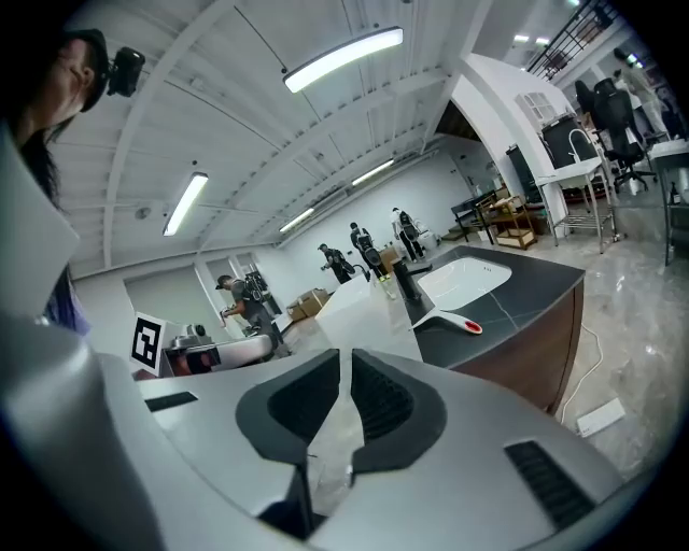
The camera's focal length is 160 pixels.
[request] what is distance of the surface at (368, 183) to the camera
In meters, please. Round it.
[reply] Maybe 4.6 meters.
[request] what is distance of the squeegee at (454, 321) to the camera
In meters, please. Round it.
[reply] Maybe 0.4 meters.
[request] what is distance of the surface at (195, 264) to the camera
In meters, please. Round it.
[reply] Maybe 2.9 meters.
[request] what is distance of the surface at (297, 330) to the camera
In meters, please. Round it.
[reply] Maybe 3.8 meters.
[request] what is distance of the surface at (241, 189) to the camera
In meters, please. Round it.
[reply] Maybe 2.3 meters.
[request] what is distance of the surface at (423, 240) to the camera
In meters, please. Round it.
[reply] Maybe 4.5 meters.
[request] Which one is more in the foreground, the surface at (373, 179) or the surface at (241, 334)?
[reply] The surface at (241, 334) is closer.
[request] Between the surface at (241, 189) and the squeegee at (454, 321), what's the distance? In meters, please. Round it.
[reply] Roughly 3.2 meters in a straight line.
